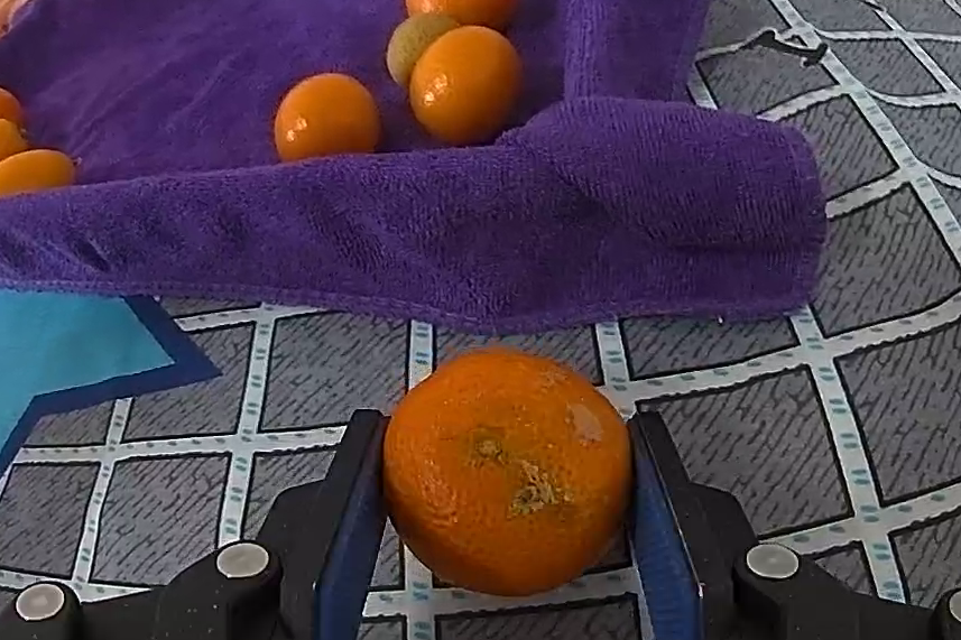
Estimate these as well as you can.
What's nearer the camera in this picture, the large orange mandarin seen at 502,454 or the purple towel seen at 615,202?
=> The large orange mandarin.
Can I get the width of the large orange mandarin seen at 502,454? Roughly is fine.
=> Approximately 0.04 m.
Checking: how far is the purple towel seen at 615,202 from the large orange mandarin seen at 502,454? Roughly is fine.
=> Approximately 0.06 m.
